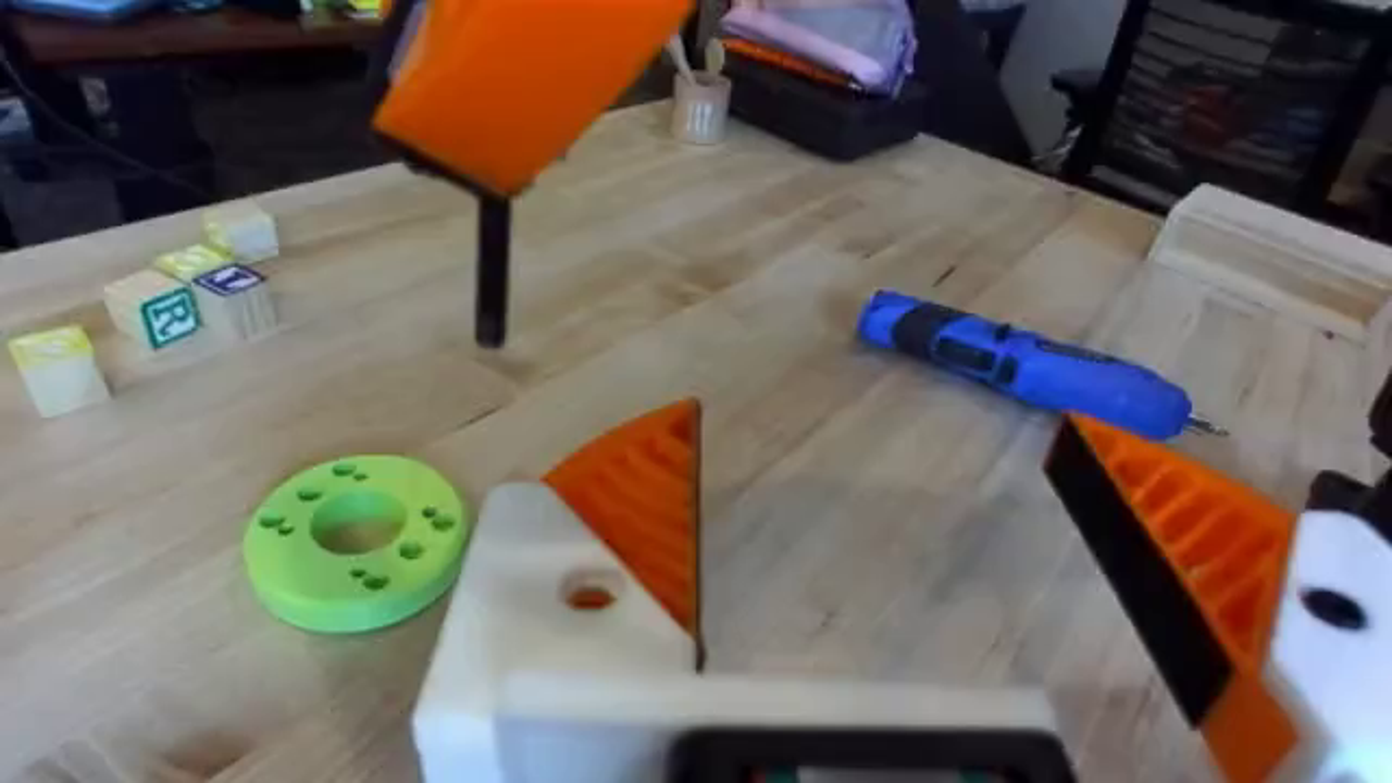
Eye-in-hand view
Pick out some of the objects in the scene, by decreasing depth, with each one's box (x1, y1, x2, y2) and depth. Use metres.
- black mesh chair: [1061, 0, 1392, 215]; 1.476 m
- black storage box: [724, 52, 929, 161]; 0.834 m
- wooden letter block: [204, 200, 278, 265]; 0.526 m
- blue electric screwdriver: [857, 291, 1227, 439]; 0.500 m
- wooden letter block: [154, 244, 233, 283]; 0.471 m
- wooden letter block: [194, 265, 276, 339]; 0.457 m
- wooden letter block: [104, 270, 200, 350]; 0.441 m
- wooden letter block: [9, 326, 109, 418]; 0.393 m
- green plastic disc: [244, 455, 472, 633]; 0.358 m

